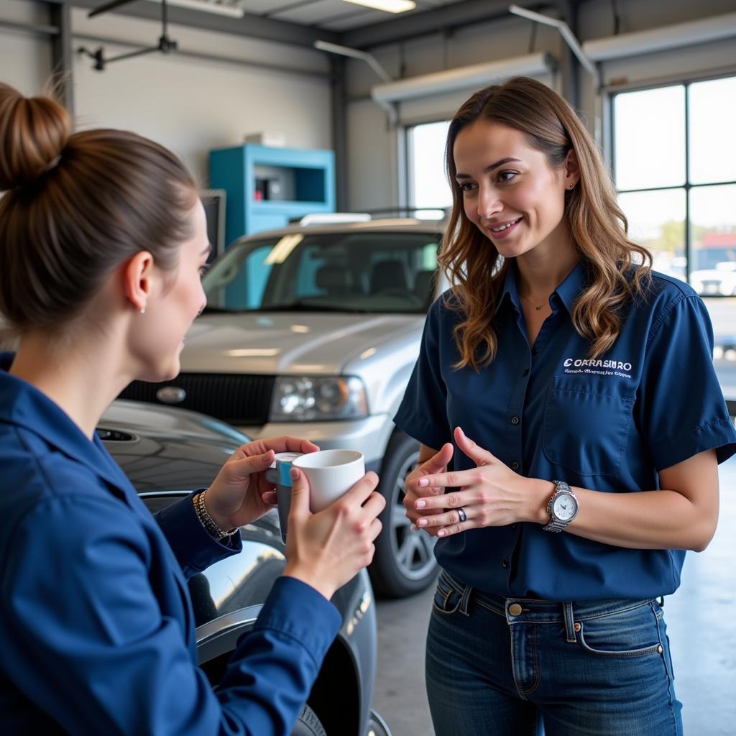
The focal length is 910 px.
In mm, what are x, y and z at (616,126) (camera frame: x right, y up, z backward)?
(2912, 2828, -10617)

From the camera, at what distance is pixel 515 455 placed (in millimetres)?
1707

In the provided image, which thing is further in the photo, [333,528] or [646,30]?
[646,30]

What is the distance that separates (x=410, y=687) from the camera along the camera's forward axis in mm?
3375

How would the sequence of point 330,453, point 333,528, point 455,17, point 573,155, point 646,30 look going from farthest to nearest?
point 455,17 > point 646,30 > point 573,155 > point 330,453 > point 333,528

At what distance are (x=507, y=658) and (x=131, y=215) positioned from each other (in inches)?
41.8

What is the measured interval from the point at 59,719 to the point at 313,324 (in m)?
3.63

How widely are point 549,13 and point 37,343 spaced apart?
1070 cm

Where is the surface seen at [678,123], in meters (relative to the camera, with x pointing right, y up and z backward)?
(3.48, 2.74, -10.15)

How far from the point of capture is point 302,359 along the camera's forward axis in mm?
3992

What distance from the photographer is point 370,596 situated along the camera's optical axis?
2.26m

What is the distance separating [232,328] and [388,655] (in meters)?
1.82

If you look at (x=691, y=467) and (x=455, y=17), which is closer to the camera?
(x=691, y=467)

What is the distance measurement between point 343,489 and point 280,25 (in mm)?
11844

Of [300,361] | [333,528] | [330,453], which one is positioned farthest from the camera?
[300,361]

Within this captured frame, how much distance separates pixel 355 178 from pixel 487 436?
11795 mm

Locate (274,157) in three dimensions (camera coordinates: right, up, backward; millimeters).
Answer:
(-1172, 2647, -11398)

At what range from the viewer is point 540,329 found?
1746 mm

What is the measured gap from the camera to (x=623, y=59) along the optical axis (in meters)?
10.3

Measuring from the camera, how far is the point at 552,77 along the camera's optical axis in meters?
10.6

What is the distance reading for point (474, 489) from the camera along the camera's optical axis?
58.8 inches

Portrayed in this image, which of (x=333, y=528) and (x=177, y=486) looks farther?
(x=177, y=486)

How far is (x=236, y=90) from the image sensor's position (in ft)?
38.9
